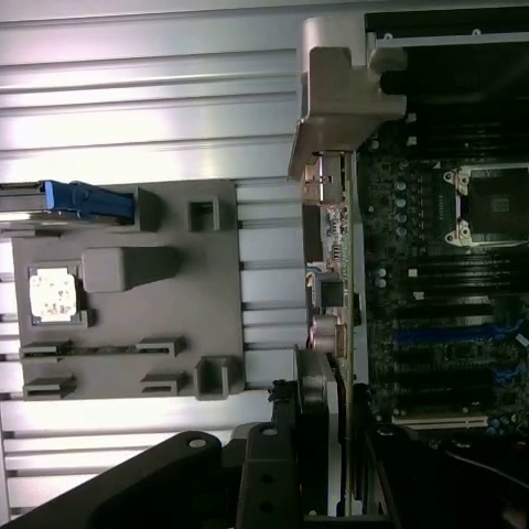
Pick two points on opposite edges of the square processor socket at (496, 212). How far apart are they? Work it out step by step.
True size: about 7.4 cm
Edges: (495, 165), (497, 245)
Size in the image = sqrt((497 - 495)^2 + (245 - 165)^2) = 80 px
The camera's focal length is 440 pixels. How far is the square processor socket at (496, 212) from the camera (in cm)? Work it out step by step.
Distance = focal length * true size / size in the image = 440 * 7.4 / 80 = 40.7 cm
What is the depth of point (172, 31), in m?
0.408
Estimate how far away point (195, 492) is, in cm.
9.4
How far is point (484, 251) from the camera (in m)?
0.399
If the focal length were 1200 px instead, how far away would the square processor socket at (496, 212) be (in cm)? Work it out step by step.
Distance = focal length * true size / size in the image = 1200 * 7.4 / 80 = 111.0 cm
